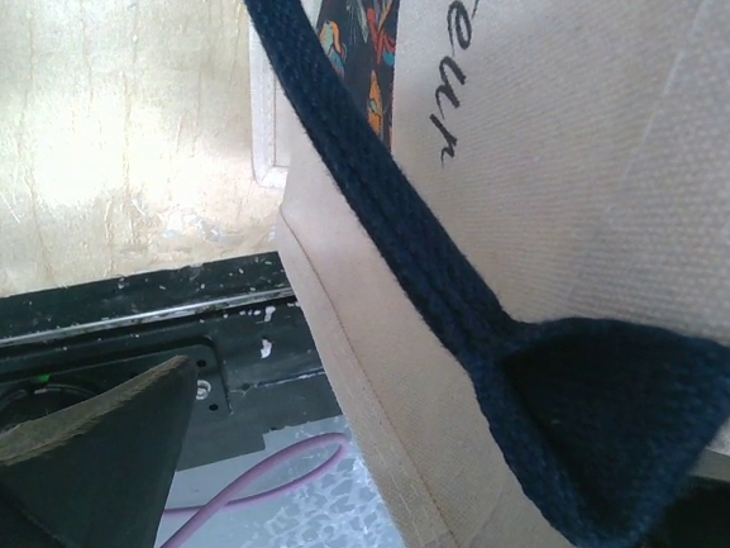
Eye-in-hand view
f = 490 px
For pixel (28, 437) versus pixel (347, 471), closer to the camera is pixel (28, 437).
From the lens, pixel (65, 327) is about 11.7 inches away.
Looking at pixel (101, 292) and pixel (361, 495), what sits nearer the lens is pixel (101, 292).
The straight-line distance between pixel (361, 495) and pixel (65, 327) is 11.3 inches.
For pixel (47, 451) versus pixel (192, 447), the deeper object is pixel (192, 447).
